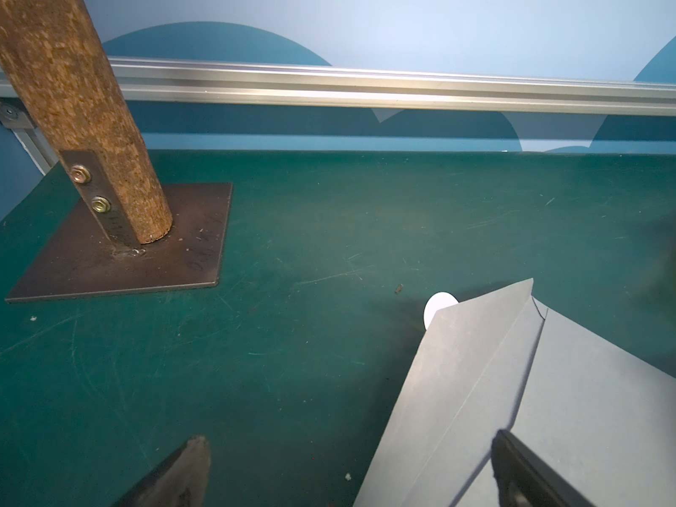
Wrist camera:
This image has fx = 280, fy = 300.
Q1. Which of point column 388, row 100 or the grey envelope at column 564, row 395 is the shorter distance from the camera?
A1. grey envelope at column 564, row 395

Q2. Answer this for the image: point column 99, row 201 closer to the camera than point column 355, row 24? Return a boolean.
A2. true

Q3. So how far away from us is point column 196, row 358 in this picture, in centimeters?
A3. 18.8

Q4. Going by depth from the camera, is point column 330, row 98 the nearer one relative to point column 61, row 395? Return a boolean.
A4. false

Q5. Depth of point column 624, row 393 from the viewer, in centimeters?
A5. 17.2

